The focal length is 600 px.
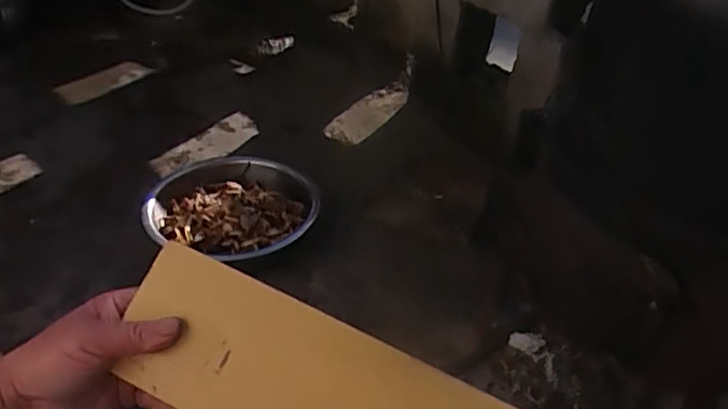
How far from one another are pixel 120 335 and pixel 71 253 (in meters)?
1.014

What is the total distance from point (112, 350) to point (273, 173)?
3.179 ft

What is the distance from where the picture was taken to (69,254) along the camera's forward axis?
1.254m

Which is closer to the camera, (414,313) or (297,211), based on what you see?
(414,313)

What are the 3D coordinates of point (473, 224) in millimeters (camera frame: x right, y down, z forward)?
(218, 40, 1202)

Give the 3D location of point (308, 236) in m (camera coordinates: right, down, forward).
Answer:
(-0.109, 0.063, 1.187)

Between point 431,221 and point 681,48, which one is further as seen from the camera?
point 431,221

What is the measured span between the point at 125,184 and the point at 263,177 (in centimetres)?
32.8

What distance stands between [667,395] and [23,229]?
125.0 cm

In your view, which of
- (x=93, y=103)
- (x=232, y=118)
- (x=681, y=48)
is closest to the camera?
(x=681, y=48)

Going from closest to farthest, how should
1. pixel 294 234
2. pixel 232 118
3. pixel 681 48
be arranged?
pixel 681 48 < pixel 294 234 < pixel 232 118

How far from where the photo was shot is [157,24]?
2.063 meters

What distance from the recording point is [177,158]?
1495mm

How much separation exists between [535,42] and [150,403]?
136.5 cm

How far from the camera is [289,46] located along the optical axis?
6.856 feet

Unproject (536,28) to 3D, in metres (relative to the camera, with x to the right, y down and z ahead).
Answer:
(0.422, -0.430, 1.471)

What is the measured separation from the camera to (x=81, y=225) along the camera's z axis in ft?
4.179

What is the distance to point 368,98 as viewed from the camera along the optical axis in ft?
5.810

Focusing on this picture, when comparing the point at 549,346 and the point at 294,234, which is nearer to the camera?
the point at 549,346

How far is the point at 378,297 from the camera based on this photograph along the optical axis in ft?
3.535

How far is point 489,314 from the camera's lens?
43.00 inches

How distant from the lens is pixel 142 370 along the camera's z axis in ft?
1.197

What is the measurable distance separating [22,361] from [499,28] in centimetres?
155.9
